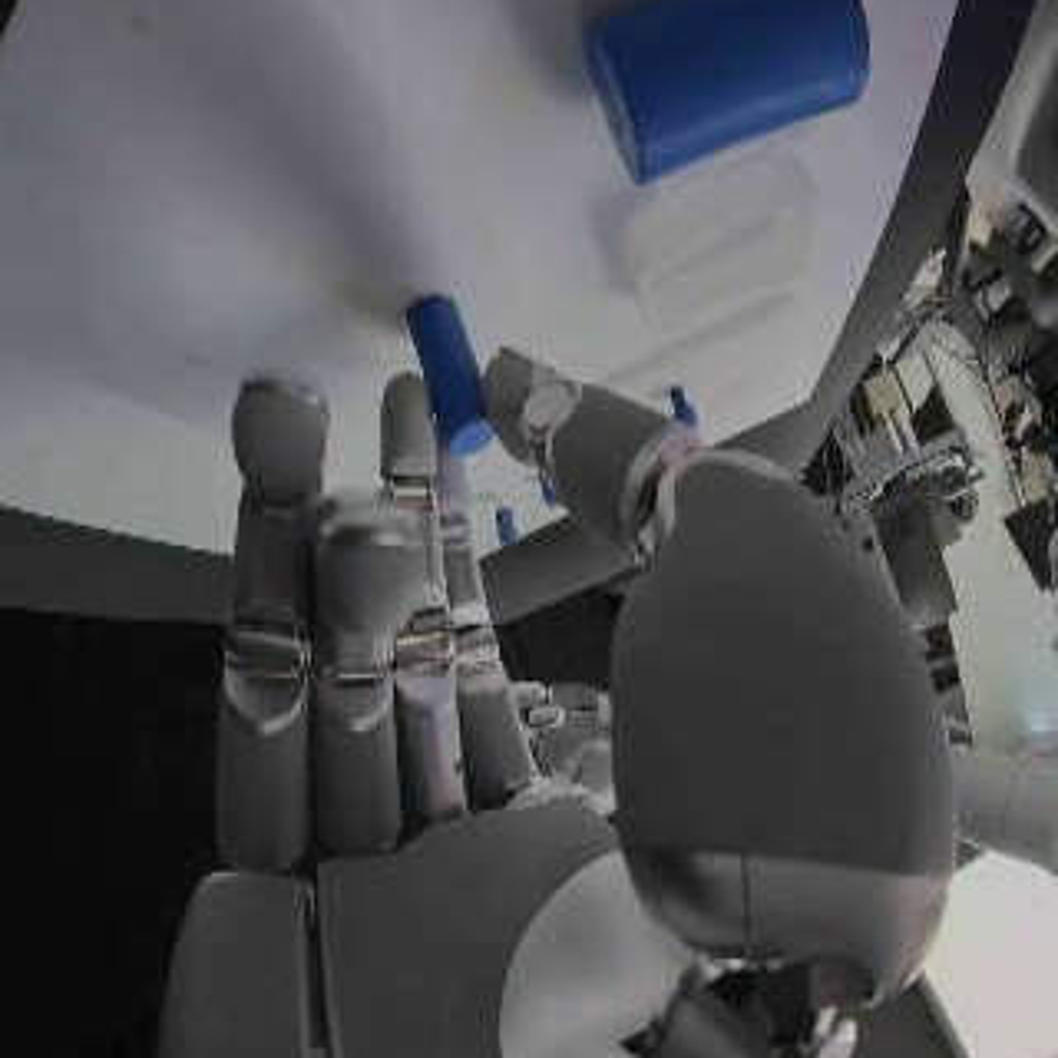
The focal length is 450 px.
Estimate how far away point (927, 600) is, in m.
1.016
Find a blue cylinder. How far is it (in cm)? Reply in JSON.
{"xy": [729, 61], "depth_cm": 6.8}
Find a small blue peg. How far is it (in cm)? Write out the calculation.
Position in the image: (447, 375)
Edge pixels: (428, 295), (472, 455)
Span in pixels = √((472 - 428)² + (455 - 295)²) = 166 px
Actual span ≈ 4.6 cm
Distance = focal length · actual span / span in pixels = 450 · 4.6 / 166 = 12.5 cm
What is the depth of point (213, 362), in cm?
11.9
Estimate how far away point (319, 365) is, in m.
0.144
